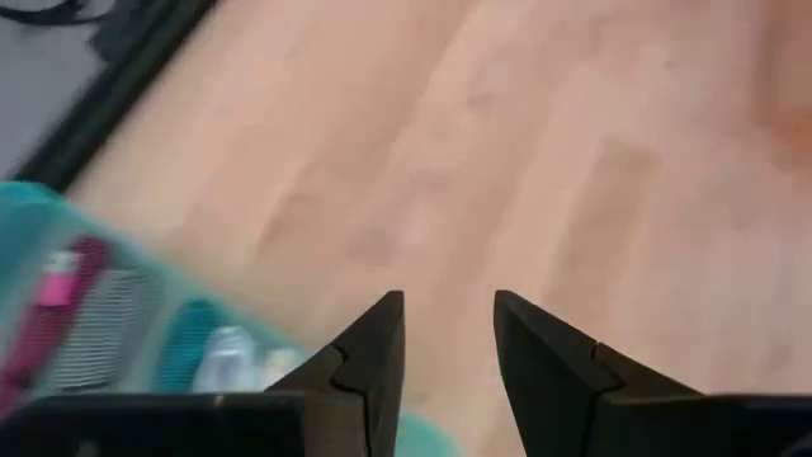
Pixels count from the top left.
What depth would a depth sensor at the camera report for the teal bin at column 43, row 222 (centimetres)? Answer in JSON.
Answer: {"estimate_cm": 23.2}
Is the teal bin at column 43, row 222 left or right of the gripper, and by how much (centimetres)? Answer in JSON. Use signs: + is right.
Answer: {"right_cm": -21.9}
